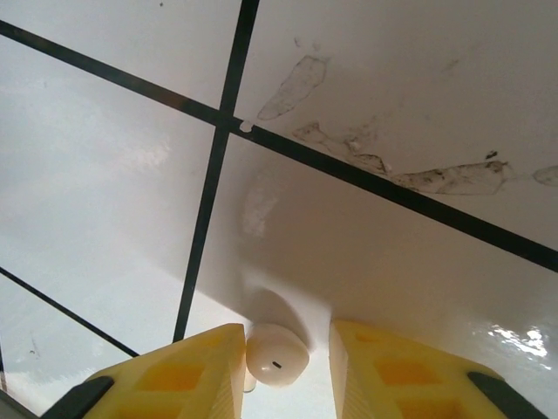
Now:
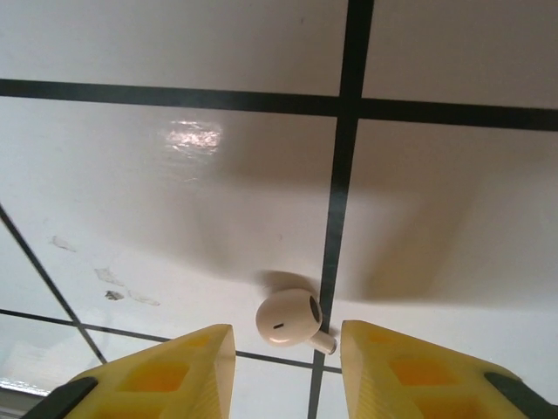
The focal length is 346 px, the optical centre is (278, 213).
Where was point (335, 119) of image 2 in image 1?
moved
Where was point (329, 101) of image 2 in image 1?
moved
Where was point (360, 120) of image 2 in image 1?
moved
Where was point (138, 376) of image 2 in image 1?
on the gripper
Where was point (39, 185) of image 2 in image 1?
out of view
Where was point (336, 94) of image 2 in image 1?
moved
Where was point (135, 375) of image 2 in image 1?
on the gripper
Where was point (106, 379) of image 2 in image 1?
on the gripper
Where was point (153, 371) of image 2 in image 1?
on the gripper
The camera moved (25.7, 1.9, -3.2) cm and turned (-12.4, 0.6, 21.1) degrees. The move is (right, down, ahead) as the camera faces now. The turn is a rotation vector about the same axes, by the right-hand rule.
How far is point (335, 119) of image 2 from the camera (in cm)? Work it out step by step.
In image 1: it moved, so can't triangulate
Estimated depth ≈ 6.6 cm
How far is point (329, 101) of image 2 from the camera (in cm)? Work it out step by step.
In image 1: it moved, so can't triangulate
Estimated depth ≈ 6.4 cm
